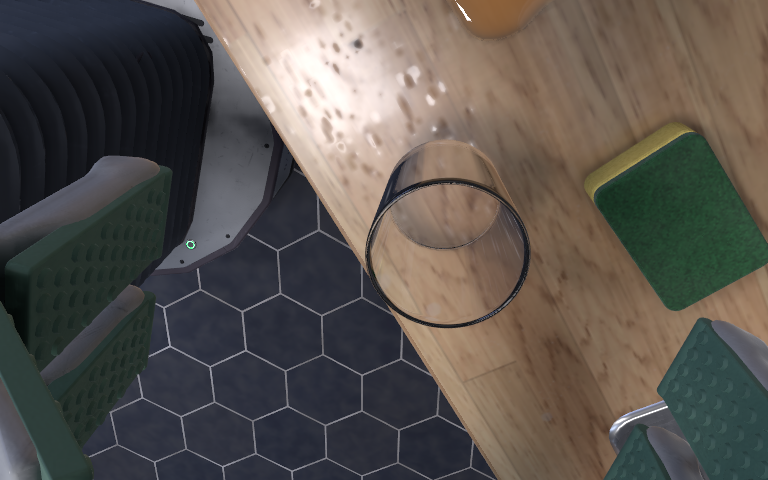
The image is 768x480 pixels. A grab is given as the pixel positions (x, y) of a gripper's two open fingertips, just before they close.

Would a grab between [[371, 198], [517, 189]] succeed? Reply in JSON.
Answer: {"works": true}

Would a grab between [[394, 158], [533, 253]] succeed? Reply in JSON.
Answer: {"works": true}

